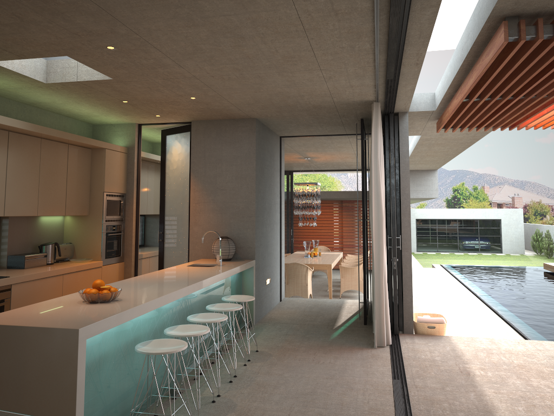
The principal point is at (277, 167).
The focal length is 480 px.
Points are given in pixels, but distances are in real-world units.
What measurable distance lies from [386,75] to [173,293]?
115 inches

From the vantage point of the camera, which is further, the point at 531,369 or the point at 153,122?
the point at 153,122

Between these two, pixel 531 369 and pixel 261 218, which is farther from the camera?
pixel 261 218

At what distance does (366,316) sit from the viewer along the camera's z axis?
265 inches

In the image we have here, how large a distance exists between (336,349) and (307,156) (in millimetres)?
6873

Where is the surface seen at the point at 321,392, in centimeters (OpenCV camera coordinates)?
(39, 198, 420)

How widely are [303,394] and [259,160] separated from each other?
370 centimetres

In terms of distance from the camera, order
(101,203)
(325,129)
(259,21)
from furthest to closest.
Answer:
1. (325,129)
2. (101,203)
3. (259,21)

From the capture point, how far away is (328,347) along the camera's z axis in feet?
18.4

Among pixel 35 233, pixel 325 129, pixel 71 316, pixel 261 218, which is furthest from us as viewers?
pixel 325 129

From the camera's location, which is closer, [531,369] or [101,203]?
[531,369]

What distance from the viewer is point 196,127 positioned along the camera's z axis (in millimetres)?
7186

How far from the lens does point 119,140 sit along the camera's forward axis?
24.4ft

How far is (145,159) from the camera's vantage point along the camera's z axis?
828 cm

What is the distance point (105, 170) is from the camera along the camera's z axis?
677cm

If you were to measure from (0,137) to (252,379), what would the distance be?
3.69 metres

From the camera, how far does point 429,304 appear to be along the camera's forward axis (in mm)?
9839

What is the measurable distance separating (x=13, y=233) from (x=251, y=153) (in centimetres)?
323

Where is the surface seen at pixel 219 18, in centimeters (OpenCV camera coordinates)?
(-41, -106, 339)

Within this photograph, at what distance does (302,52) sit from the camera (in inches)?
162

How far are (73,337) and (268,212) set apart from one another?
5018 millimetres

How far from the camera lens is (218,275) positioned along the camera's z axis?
525cm

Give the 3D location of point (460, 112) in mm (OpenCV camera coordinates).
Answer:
(2199, -656, 5725)
